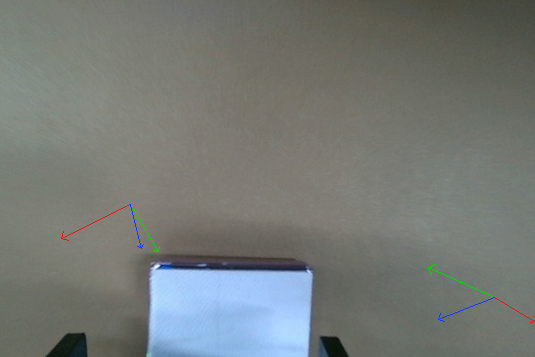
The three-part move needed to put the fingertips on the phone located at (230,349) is 1.0 centimeters right, 1.1 centimeters down and 1.8 centimeters forward.
